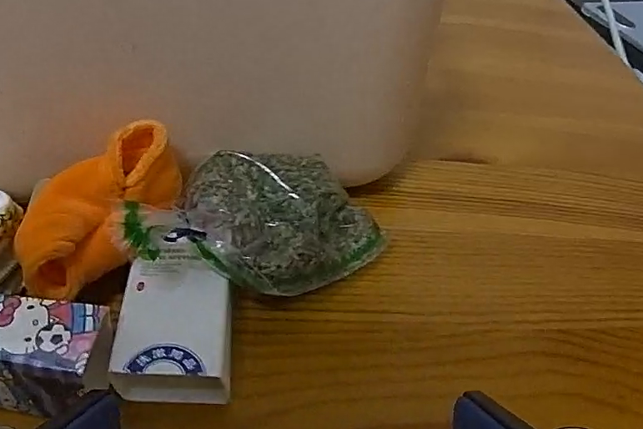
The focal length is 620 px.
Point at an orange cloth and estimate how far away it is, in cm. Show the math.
Position in the image: (100, 213)
Edges: (21, 266), (180, 157)
Span in pixels = sqrt((180 - 21)^2 + (266 - 157)^2) = 193 px
True span ≈ 6.1 cm
Depth = focal length * true span / span in pixels = 620 * 6.1 / 193 = 19.6 cm
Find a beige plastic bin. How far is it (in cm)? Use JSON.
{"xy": [100, 21], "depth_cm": 16.8}
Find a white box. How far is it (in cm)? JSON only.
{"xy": [179, 328], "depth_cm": 17.1}
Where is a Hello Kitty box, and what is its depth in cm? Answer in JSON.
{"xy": [23, 346], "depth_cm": 15.2}
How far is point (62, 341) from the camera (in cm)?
15.4
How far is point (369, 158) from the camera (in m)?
0.23
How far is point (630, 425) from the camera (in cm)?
16.9
